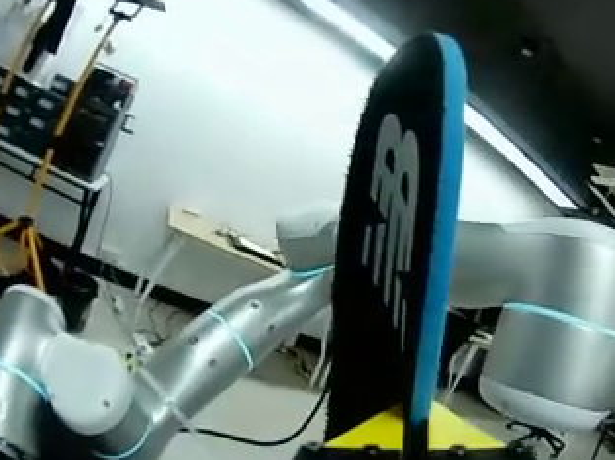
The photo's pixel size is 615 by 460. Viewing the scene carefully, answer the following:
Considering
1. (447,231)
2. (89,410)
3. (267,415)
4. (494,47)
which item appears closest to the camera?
(447,231)

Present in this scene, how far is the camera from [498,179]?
12.423 ft

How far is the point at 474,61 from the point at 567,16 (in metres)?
0.929

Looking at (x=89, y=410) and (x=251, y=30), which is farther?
(x=251, y=30)

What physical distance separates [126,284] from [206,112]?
140.7 cm

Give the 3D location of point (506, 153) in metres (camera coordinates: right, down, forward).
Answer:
(1.810, -0.743, 3.476)

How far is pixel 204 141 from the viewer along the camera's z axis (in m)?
2.914

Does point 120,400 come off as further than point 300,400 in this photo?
No

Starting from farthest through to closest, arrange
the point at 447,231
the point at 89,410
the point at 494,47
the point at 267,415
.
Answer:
the point at 494,47 → the point at 267,415 → the point at 89,410 → the point at 447,231

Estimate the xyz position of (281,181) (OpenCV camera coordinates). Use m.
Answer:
(-0.209, -0.373, 3.163)

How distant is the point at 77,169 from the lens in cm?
233.4

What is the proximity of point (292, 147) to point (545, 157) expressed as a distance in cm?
242.9

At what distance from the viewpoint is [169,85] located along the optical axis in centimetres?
273.0

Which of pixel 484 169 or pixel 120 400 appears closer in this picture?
pixel 120 400

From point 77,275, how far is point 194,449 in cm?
122.3

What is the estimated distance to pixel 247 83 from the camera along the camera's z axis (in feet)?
9.580

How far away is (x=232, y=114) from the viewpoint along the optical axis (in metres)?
2.933

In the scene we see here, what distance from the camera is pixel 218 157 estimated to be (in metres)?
2.969

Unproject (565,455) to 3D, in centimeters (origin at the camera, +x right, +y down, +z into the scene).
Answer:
(256.7, 237.7, 321.1)

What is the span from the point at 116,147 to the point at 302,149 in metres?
1.421

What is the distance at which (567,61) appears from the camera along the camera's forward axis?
2555 millimetres

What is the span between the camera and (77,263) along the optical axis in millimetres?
2727

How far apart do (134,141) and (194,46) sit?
79.1 centimetres
